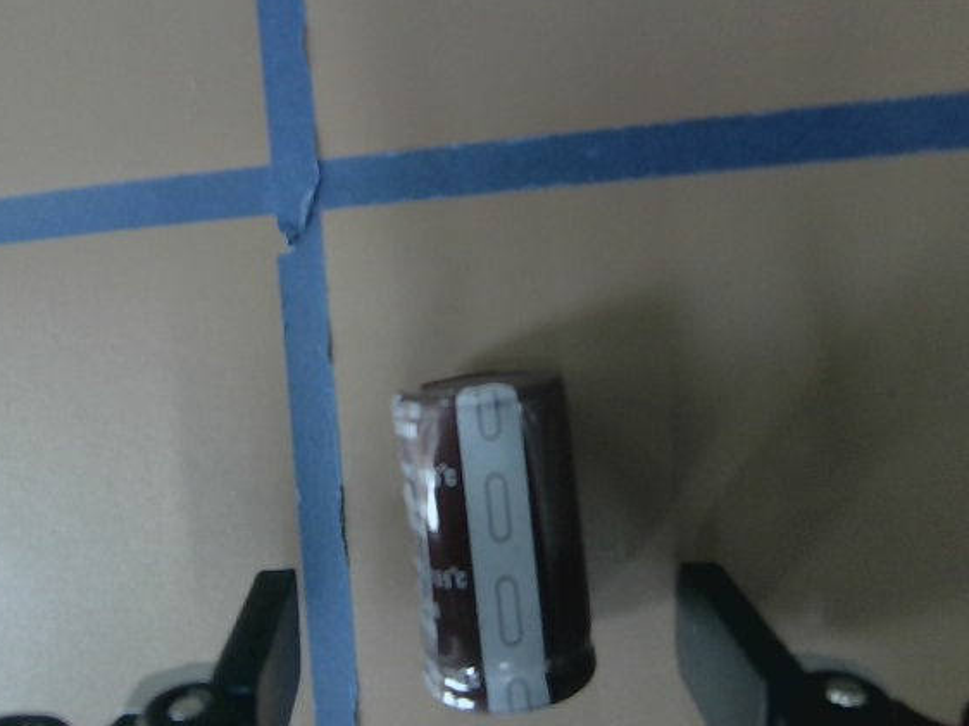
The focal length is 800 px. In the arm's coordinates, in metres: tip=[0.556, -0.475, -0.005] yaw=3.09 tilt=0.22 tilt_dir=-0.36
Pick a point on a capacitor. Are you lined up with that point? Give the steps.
Capacitor: pixel (488, 538)
Where the gripper would land: (483, 601)
Offset right in the image ≈ 0.006 m
Offset up in the image ≈ 0.024 m
Image right, in the arm's axes = (cos(yaw), sin(yaw)) = (cos(3.09), sin(3.09)) = (-0.999, 0.052)
Image up, in the arm's axes = (-sin(yaw), cos(yaw)) = (-0.052, -0.999)
Move = offset right * image right + offset up * image up = 0.006 * (-0.999, 0.052) + 0.024 * (-0.052, -0.999) = (-0.007, -0.024) m
New position = tip + move = (0.556, -0.475) + (-0.007, -0.024) = (0.549, -0.499) m
Length of the move = sqrt((-0.007)^2 + (-0.024)^2) = 0.025 m
Lined up (within 0.02 m)? 0.025 >= 0.02, so no
